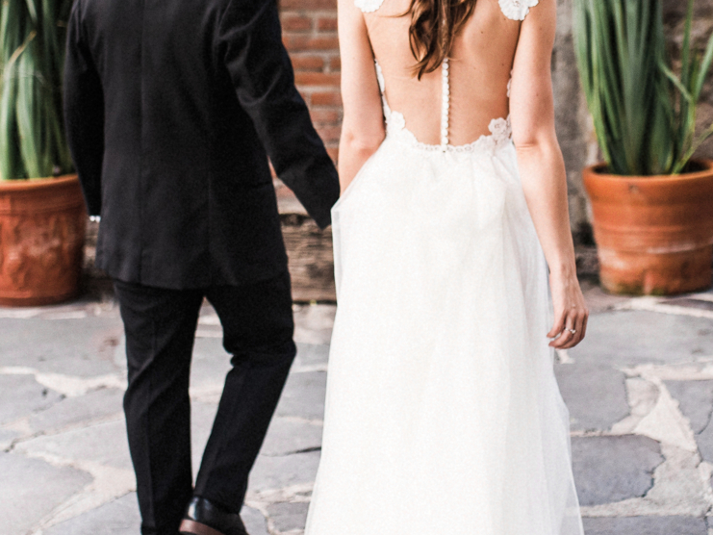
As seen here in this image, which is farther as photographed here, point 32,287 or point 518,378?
point 32,287

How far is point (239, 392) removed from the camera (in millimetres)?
2822

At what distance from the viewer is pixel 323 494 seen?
2.25 meters

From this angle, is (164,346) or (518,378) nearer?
(518,378)

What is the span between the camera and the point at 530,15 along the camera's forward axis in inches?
83.5

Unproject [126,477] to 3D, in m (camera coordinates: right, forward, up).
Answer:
(-0.64, 3.49, -0.58)

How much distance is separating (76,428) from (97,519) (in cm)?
66

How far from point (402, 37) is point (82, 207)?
327 cm

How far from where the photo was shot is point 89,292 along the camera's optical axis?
5407mm

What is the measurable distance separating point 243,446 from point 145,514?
0.87ft

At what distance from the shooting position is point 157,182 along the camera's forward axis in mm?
2675

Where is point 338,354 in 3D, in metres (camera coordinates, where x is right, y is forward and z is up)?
(-0.03, 2.25, -0.16)

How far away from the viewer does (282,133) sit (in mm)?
2512

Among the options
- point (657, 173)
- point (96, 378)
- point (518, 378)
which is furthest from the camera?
point (657, 173)

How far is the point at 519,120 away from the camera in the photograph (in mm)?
2170

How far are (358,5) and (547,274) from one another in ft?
1.99

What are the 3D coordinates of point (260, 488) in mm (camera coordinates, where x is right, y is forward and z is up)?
(-258, 3377, -598)

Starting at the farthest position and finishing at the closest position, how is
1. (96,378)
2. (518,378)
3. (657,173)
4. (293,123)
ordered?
(657,173) > (96,378) > (293,123) > (518,378)

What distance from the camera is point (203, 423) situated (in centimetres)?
380

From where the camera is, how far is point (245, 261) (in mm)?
2687

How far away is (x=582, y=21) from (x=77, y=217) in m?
2.29

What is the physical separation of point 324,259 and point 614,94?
140 cm

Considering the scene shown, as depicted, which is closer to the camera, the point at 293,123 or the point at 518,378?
the point at 518,378
